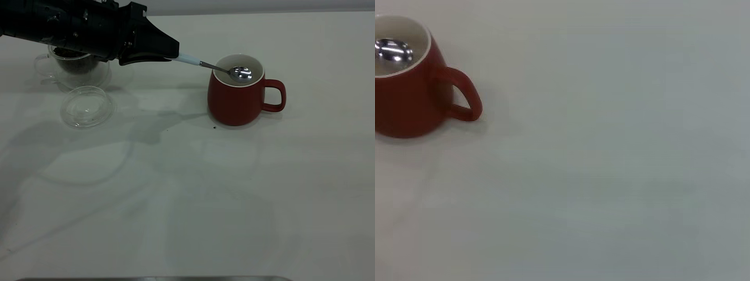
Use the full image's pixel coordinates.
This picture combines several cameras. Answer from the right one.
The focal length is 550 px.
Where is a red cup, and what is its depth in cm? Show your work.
Position in the image: (394, 95)
Endpoints: (390, 15), (424, 134)
Size in pixels = √((424 − 390)² + (134 − 15)²) = 124 px
Real size ≈ 11.1 cm
Depth = focal length × real size / size in pixels = 550 × 11.1 / 124 = 49.2 cm
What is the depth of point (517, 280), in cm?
48.2
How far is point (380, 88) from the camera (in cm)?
47.7
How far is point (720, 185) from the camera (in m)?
0.545
